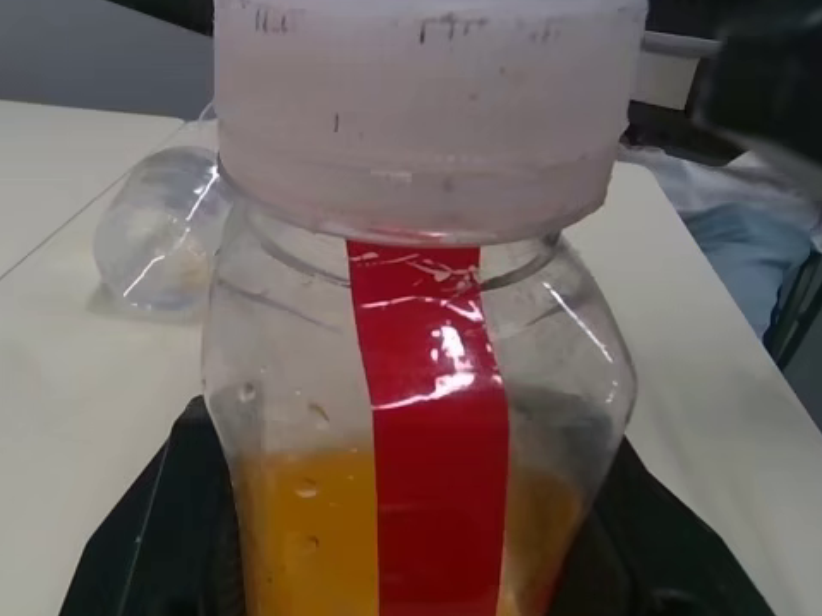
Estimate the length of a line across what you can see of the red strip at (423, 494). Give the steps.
True size ≈ 1.1 cm
Edges: (378, 497), (505, 490)
Apparent size = √((505 - 378)² + (497 - 490)²) = 127 px
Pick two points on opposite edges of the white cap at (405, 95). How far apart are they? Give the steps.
True size ≈ 3.6 cm
Edges: (215, 93), (627, 98)
Apparent size = √((627 - 215)² + (98 - 93)²) = 412 px
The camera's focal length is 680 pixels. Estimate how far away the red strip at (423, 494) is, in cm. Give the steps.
Depth = focal length · true size / apparent size = 680 · 1.1 / 127 = 5.9 cm
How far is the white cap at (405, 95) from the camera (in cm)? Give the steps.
Depth = focal length · true size / apparent size = 680 · 3.6 / 412 = 5.9 cm
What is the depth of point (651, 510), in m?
0.064
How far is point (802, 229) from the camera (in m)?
0.917
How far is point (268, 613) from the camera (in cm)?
7.0
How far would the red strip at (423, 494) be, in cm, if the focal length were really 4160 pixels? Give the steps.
Depth = focal length · true size / apparent size = 4160 · 1.1 / 127 = 36.0 cm
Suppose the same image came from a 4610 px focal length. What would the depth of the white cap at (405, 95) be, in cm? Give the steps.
Depth = focal length · true size / apparent size = 4610 · 3.6 / 412 = 40.3 cm
